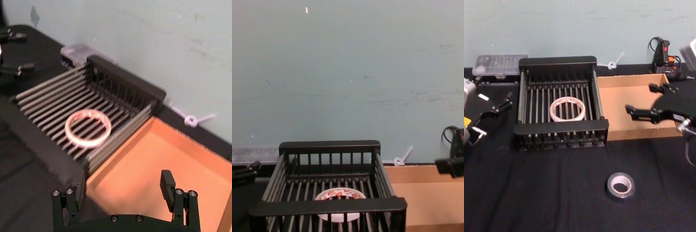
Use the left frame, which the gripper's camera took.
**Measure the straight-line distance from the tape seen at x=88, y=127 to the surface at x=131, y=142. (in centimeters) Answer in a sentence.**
The distance of the tape seen at x=88, y=127 from the surface at x=131, y=142 is about 10.1 cm.

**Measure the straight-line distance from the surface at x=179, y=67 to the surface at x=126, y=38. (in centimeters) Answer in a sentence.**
The distance of the surface at x=179, y=67 from the surface at x=126, y=38 is about 15.9 cm.

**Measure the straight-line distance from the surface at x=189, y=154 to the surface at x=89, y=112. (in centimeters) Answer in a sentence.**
The distance of the surface at x=189, y=154 from the surface at x=89, y=112 is about 22.9 cm.

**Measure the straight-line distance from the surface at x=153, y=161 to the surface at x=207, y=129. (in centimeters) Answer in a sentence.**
The distance of the surface at x=153, y=161 from the surface at x=207, y=129 is about 17.3 cm.

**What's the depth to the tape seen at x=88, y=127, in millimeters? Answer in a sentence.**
From the viewpoint of this photo, the tape seen at x=88, y=127 is 403 mm away.

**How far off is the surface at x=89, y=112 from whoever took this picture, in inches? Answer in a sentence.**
Looking through the camera, the surface at x=89, y=112 is about 16.6 in away.

